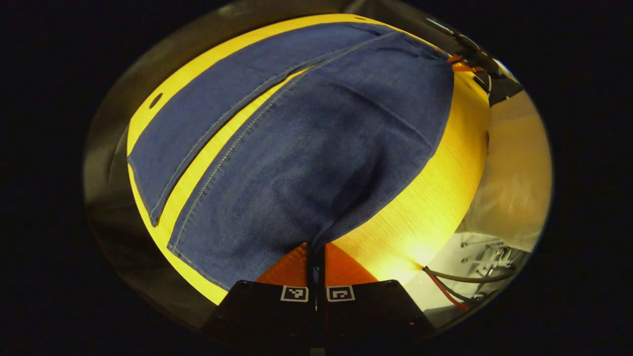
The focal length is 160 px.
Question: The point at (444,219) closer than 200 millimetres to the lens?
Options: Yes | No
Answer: Yes

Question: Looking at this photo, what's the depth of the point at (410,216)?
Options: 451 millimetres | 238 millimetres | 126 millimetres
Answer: 126 millimetres

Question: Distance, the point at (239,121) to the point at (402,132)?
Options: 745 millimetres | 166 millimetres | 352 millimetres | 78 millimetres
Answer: 166 millimetres

